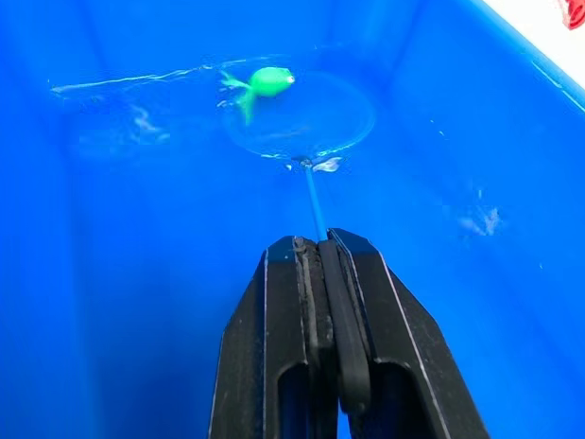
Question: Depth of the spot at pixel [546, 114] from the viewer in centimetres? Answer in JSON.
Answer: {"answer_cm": 14.3}

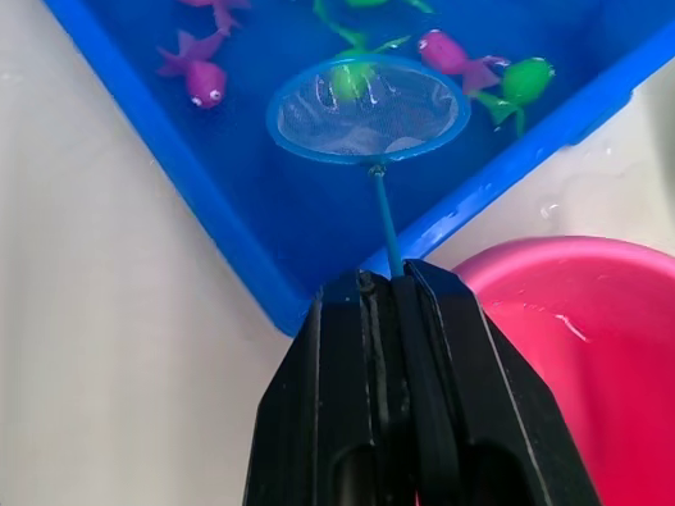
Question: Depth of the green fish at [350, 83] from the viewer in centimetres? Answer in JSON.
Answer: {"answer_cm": 20.0}

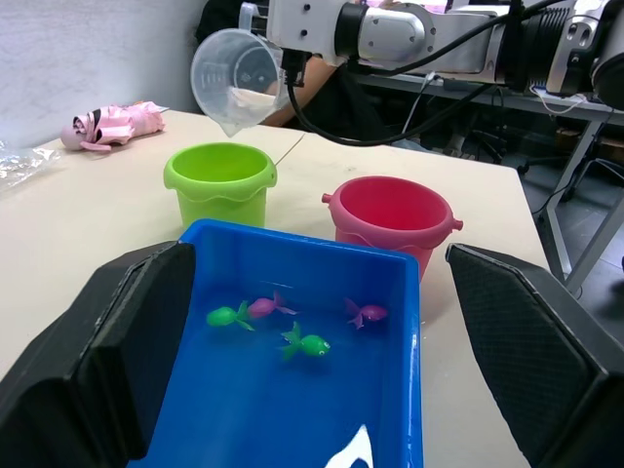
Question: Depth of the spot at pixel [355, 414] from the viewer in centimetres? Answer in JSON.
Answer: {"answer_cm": 26.3}

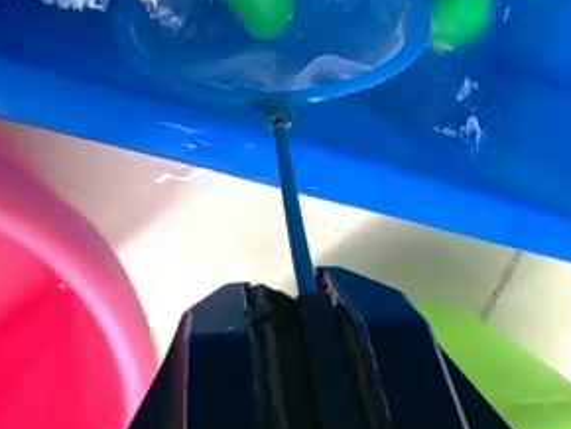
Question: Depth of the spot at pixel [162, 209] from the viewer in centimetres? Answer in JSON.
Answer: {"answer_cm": 22.0}

